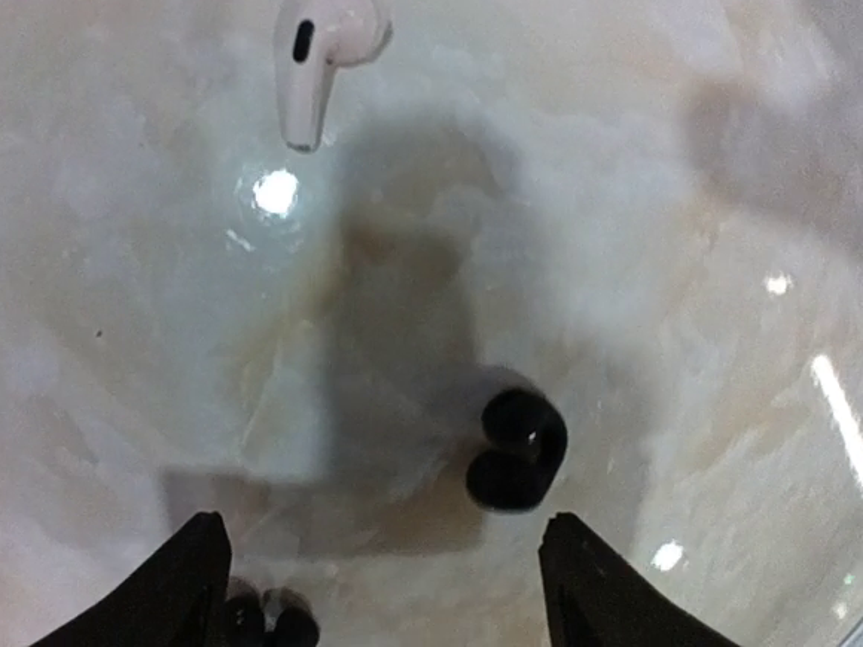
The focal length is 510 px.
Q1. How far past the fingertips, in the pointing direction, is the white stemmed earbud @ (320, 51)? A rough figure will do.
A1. 29 mm

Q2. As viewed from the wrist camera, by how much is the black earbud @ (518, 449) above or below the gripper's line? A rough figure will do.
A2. Up by 13 mm

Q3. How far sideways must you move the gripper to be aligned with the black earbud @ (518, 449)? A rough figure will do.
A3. Right by 28 mm

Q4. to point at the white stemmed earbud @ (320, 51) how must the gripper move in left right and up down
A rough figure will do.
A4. Left by 11 mm and up by 89 mm

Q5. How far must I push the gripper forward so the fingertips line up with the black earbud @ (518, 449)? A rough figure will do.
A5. 15 mm

